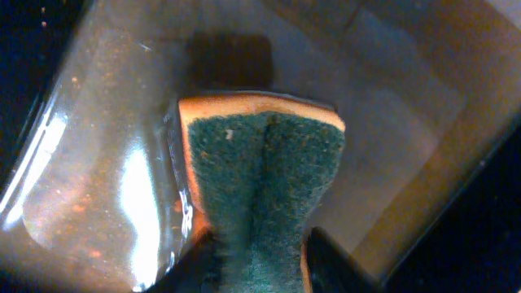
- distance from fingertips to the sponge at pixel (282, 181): 1.1 inches
